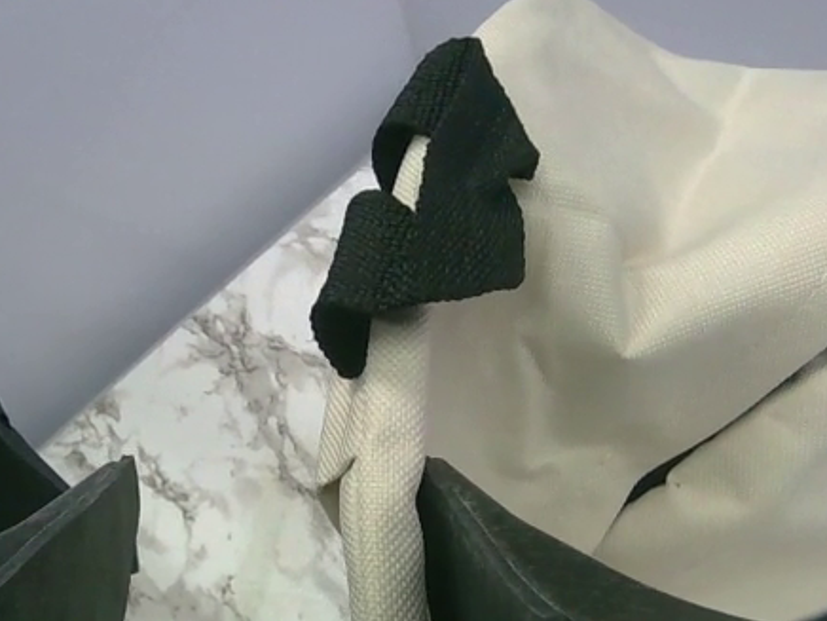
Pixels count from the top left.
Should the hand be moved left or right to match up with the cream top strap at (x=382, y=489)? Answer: Right
